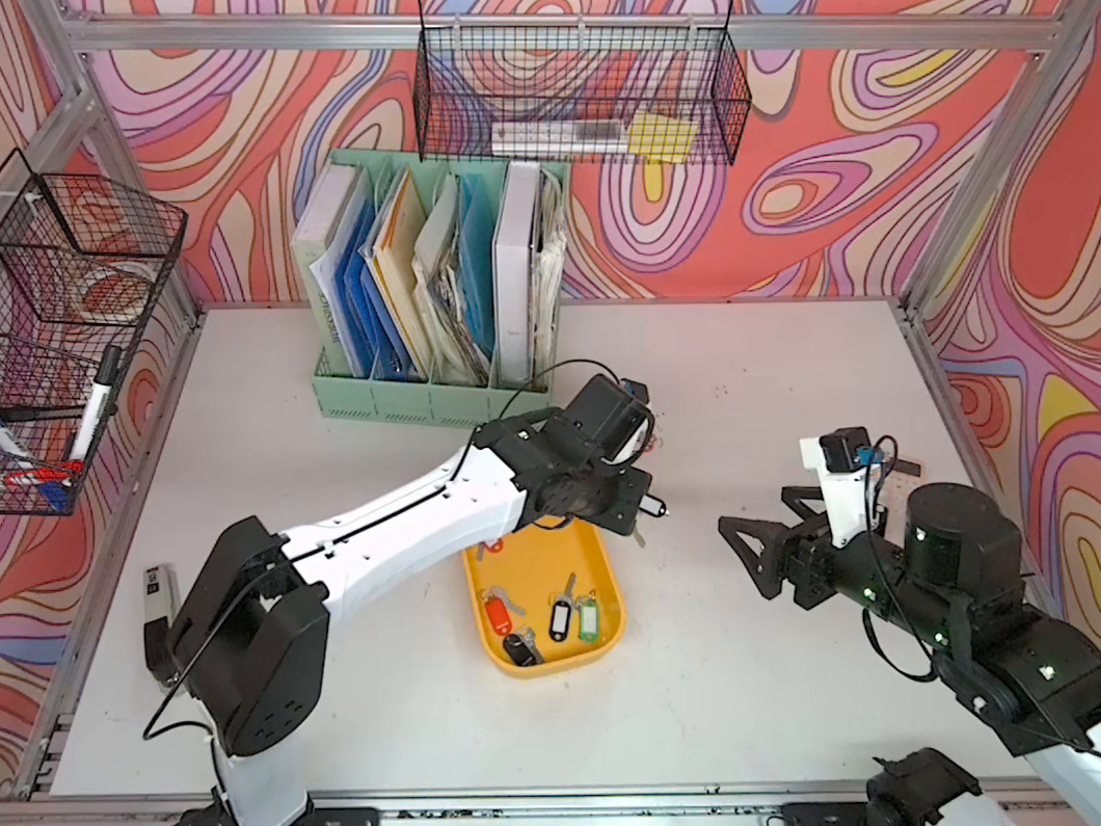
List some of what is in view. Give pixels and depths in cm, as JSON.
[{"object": "documents and folders", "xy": [419, 277], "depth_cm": 94.4}]
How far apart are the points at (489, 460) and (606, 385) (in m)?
0.130
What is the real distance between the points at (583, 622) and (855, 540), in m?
0.373
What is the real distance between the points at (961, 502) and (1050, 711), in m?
0.137
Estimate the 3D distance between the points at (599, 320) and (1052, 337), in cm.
60.5
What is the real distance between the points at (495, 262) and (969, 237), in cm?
72.8
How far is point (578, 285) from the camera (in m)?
1.249
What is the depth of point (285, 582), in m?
0.498
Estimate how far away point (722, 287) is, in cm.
126.4
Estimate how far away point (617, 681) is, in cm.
86.0
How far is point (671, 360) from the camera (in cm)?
115.9
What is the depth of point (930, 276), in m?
1.203
